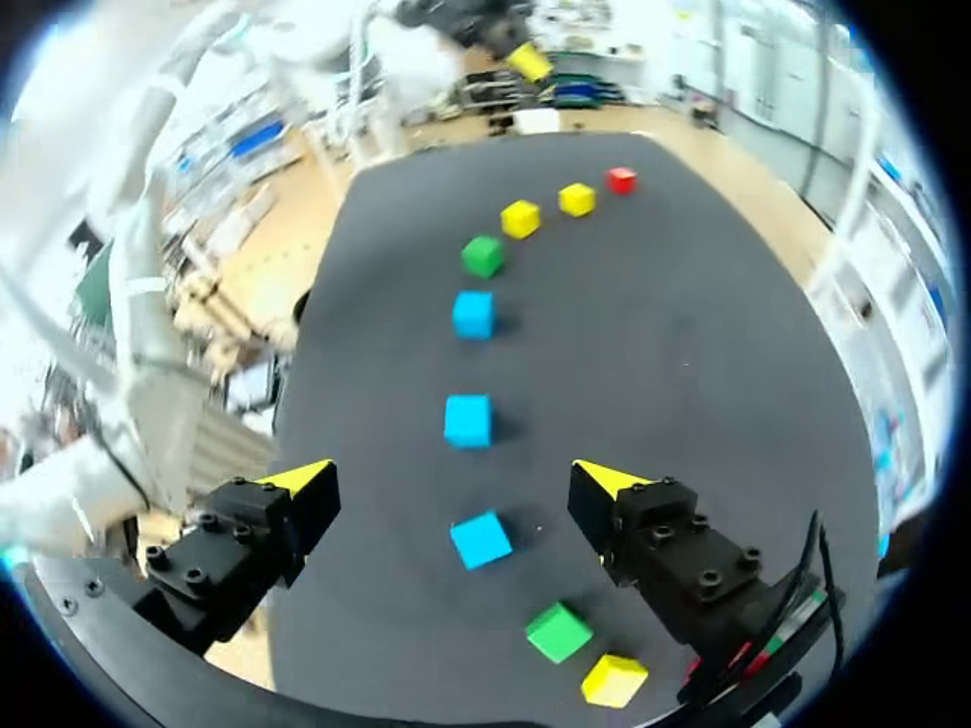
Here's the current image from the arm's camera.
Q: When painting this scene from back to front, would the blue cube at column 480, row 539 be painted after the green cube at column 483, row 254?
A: yes
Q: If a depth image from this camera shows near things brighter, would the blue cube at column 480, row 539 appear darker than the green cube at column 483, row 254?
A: no
